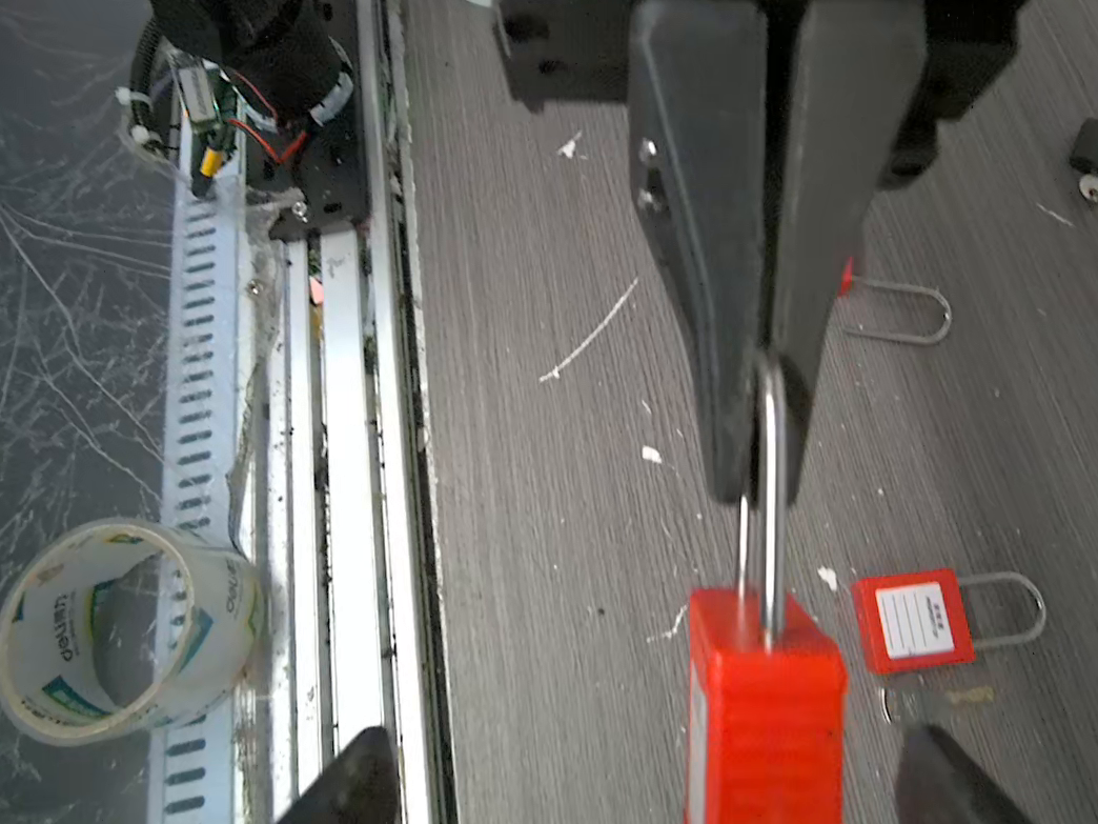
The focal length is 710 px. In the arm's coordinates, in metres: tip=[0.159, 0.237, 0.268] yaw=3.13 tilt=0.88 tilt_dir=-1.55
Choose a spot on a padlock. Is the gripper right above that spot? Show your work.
Padlock: pixel (765, 772)
Spot straight below the gripper: (670, 705)
Gap right in the picture ~ 0.017 m
Gap up in the picture ~ -0.003 m
Picture right, in the arm's axes = (cos(yaw), sin(yaw)) = (cos(3.13), sin(3.13)) = (-1.000, 0.012)
Picture up, in the arm's axes = (-sin(yaw), cos(yaw)) = (-0.012, -1.000)
Move = gap right * picture right + gap up * picture up = 0.017 * (-1.000, 0.012) + (-0.003) * (-0.012, -1.000) = (-0.017, 0.003) m
Goal = tip + move = (0.159, 0.237) + (-0.017, 0.003) = (0.142, 0.240) m
Length of the move = sqrt((-0.017)**2 + 0.003**2) = 0.017 m
Lined up (within 0.02 m)? 0.017 < 0.02, so yes
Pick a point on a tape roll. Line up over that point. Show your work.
Tape roll: pixel (57, 702)
Spot straight below the gripper: (670, 705)
Gap right in the picture ~ -0.267 m
Gap up in the picture ~ 0.004 m
Picture right, in the arm's axes = (cos(yaw), sin(yaw)) = (cos(3.13), sin(3.13)) = (-1.000, 0.012)
Picture up, in the arm's axes = (-sin(yaw), cos(yaw)) = (-0.012, -1.000)
Move = gap right * picture right + gap up * picture up = -0.267 * (-1.000, 0.012) + 0.004 * (-0.012, -1.000) = (0.267, -0.007) m
Goal = tip + move = (0.159, 0.237) + (0.267, -0.007) = (0.426, 0.230) m
Length of the move = sqrt(0.267**2 + (-0.007)**2) = 0.267 m
Lined up to begin with (within 0.02 m)? 0.267 >= 0.02, so no
